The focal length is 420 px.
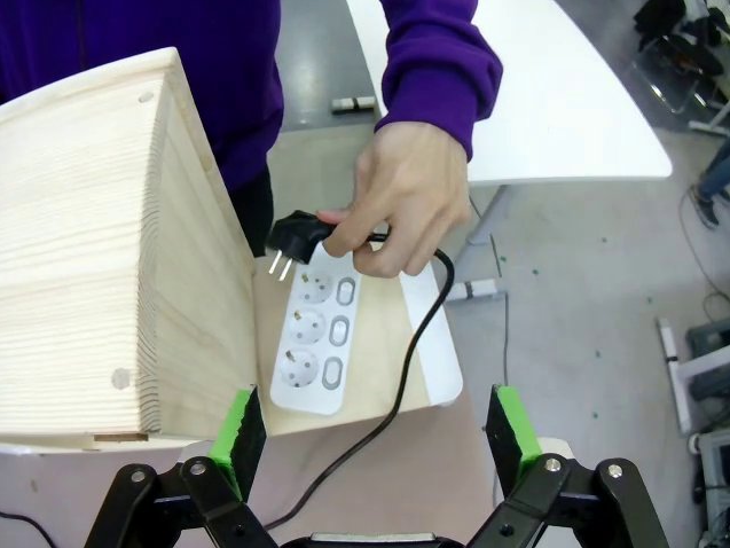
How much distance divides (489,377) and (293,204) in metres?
0.958

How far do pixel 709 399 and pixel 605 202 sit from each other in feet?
3.438

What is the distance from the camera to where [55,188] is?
158 mm

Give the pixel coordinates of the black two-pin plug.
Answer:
(293, 236)

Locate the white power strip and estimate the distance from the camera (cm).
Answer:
(316, 336), 39.6 cm

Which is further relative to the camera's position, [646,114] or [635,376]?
[646,114]

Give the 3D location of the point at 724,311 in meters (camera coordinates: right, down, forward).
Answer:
(1.809, 0.172, 1.517)

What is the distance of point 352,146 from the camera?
5.552 feet

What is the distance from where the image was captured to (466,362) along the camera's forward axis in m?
1.366

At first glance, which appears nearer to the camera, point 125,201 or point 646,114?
point 125,201

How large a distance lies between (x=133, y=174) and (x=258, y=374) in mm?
290

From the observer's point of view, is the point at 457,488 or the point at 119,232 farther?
the point at 457,488

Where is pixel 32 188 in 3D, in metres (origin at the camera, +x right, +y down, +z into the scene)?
(-0.166, -0.044, 0.158)

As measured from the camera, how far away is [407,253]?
274 millimetres

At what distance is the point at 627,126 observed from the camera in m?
0.698

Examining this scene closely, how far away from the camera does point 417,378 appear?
1.379 ft

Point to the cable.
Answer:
(403, 378)

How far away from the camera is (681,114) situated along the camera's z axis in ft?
6.748

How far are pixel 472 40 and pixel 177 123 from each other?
25.3 centimetres

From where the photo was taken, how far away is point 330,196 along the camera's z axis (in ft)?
5.208
